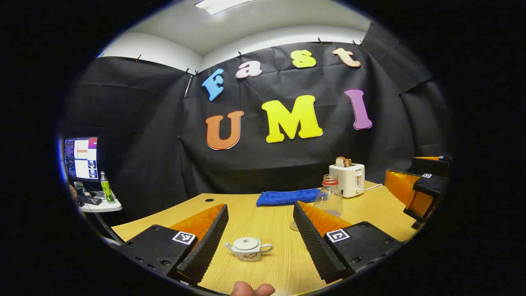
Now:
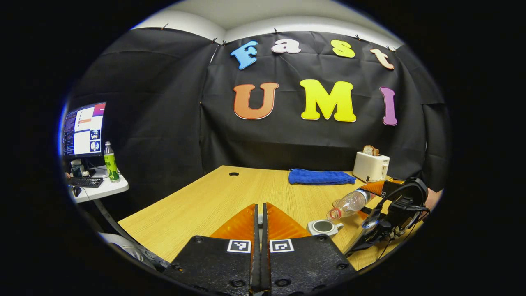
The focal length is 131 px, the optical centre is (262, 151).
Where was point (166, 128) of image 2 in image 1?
[150, 161]
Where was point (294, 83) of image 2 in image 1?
[257, 107]
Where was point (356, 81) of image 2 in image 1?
[319, 90]
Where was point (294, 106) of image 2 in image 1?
[259, 131]
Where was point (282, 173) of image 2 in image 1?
[254, 197]
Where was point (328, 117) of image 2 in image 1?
[292, 136]
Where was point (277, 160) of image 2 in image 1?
[251, 184]
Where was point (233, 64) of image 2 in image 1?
[204, 95]
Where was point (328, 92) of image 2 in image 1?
[290, 110]
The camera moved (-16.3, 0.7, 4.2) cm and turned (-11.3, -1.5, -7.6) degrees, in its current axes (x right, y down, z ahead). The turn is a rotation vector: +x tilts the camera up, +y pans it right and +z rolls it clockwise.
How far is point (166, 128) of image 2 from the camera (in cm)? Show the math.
In image 1: (150, 161)
Lens distortion: too large to triangulate
Estimated depth ≈ 63.9 cm
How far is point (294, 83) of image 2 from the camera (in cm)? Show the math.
In image 1: (257, 107)
Lens distortion: too large to triangulate
Estimated depth ≈ 71.6 cm
